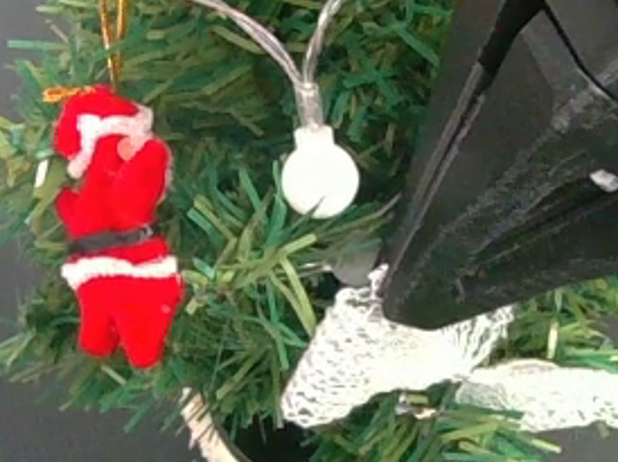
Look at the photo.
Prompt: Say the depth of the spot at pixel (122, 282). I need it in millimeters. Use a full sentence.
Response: Seen from the camera, the spot at pixel (122, 282) lies at a depth of 175 mm.

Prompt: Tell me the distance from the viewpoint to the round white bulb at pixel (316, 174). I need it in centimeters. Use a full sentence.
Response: The round white bulb at pixel (316, 174) has a depth from the camera of 17.1 cm.

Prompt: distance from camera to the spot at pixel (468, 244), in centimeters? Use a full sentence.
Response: Measured from the camera, the spot at pixel (468, 244) is 15.6 cm away.

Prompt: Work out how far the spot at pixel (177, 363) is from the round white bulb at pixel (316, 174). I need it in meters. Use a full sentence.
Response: The vector from the spot at pixel (177, 363) to the round white bulb at pixel (316, 174) has a length of 0.074 m.

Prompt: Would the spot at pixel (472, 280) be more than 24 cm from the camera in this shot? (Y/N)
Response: N

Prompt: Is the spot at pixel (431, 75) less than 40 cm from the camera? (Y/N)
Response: Y

